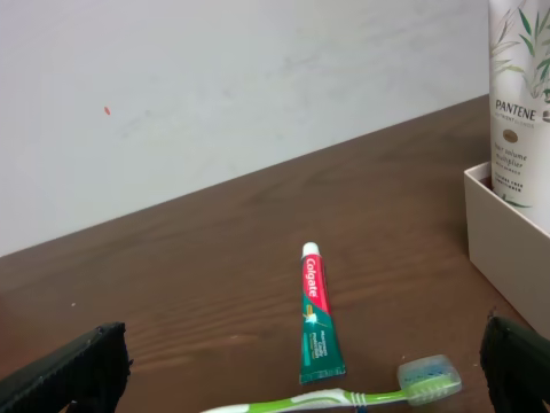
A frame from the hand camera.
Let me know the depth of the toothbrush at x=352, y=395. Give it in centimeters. It's 24.5cm away.
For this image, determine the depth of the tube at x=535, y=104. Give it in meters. It's 0.200m away.
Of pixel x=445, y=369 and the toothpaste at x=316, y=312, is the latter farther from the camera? yes
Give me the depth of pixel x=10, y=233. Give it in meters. Roughly 0.655m from the viewpoint.
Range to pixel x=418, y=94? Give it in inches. Pixel x=418, y=94 sits about 23.1in away.
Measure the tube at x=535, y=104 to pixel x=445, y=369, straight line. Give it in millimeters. 172mm or so.
